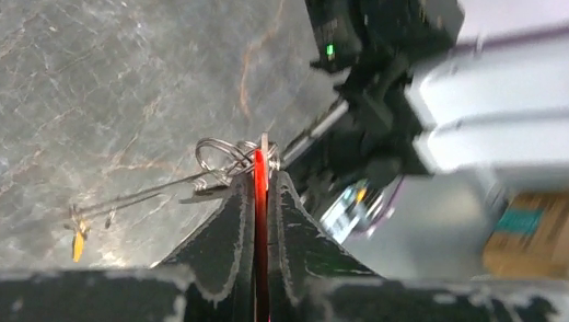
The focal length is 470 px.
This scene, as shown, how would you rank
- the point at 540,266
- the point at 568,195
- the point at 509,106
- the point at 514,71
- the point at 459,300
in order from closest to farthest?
the point at 459,300, the point at 514,71, the point at 509,106, the point at 540,266, the point at 568,195

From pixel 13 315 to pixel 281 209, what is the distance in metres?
0.079

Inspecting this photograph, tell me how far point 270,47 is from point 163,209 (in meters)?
0.224

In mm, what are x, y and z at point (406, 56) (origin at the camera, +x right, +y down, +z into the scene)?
(99, -85, 382)

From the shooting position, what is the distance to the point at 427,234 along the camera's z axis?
68.1cm

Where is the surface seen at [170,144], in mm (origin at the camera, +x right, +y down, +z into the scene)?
(-110, -17, 452)

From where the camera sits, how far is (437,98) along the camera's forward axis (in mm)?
389

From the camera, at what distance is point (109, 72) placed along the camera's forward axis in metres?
0.422

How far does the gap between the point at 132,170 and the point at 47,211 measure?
0.079 meters

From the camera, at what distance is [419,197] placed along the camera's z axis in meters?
0.678

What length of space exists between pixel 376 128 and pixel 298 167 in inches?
5.51

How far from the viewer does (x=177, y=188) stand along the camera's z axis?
454 millimetres

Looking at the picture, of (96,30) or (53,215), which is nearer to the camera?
(53,215)

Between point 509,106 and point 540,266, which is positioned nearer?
point 509,106

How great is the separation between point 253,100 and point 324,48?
139 millimetres

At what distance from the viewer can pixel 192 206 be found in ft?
1.513

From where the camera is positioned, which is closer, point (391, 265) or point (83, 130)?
point (83, 130)

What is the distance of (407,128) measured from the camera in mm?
430

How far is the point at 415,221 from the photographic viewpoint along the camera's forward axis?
668 mm

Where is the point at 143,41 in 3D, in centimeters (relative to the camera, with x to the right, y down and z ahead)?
(-13.6, -11.6, 44.5)

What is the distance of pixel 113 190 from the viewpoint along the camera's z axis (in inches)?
16.32

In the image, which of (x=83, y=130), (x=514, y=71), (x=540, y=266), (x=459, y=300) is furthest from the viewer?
(x=540, y=266)

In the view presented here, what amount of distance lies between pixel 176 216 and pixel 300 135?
18.2cm
